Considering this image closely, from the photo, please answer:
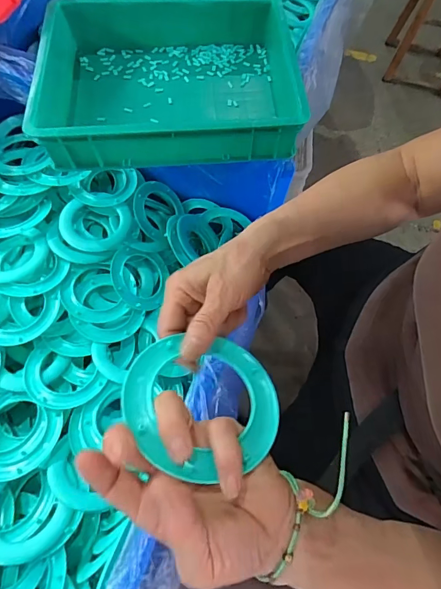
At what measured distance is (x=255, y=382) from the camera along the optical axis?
31.4cm

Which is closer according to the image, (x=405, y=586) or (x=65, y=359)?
(x=405, y=586)

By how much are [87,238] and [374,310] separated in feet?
1.427

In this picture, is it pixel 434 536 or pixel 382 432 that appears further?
pixel 382 432

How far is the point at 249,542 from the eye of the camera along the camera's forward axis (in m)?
0.261

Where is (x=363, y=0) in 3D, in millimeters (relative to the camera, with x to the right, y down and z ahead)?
(434, -888, 1061)

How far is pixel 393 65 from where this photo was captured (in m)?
1.431

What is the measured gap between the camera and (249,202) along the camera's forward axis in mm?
656

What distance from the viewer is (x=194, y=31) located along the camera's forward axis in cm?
58.5

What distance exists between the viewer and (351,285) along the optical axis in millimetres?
643

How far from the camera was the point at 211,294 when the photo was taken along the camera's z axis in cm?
31.5

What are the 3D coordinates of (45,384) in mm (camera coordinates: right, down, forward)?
(-230, 113, 578)

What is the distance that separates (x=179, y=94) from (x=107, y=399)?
17.63 inches

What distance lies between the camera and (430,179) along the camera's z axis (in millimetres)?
348

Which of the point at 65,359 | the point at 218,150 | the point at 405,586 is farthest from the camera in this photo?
the point at 65,359

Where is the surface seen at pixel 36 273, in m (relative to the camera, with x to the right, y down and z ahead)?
(-0.267, -0.036, 0.608)

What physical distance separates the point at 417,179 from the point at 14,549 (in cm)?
57.7

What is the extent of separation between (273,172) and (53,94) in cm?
35.5

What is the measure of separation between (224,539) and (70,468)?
353 millimetres

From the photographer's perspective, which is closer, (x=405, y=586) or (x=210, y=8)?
(x=405, y=586)

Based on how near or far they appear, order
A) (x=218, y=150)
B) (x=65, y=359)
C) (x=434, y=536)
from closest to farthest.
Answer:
1. (x=434, y=536)
2. (x=218, y=150)
3. (x=65, y=359)

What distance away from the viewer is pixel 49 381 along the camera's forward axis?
580 millimetres

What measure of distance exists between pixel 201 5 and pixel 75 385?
0.580 m
